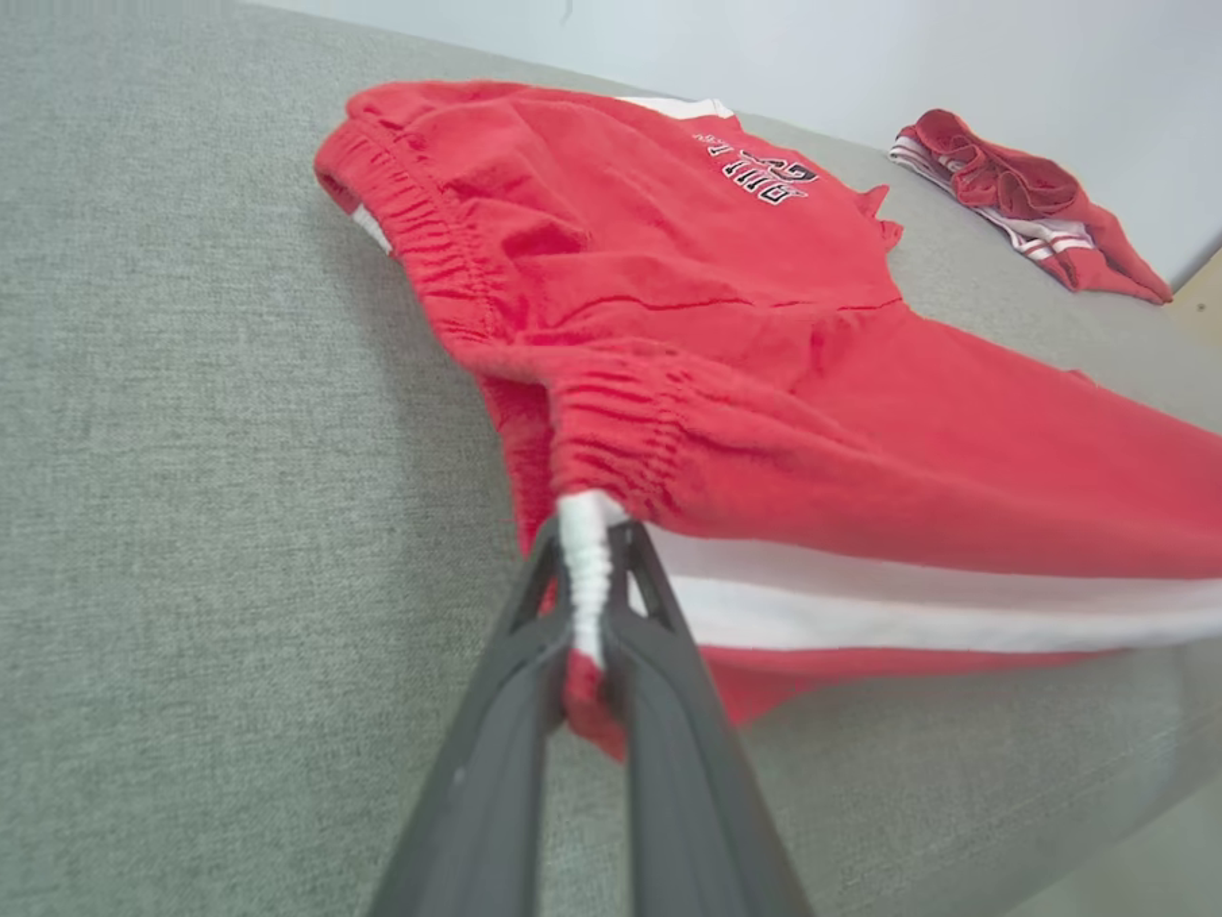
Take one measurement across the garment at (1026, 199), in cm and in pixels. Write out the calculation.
Actual size ≈ 24.1 cm
Edge pixels: (918, 120), (1166, 301)
Size in the image = √((1166 - 918)² + (301 - 120)²) = 307 px
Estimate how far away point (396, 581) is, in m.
0.156
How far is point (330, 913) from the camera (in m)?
0.115
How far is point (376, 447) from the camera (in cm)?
17.2
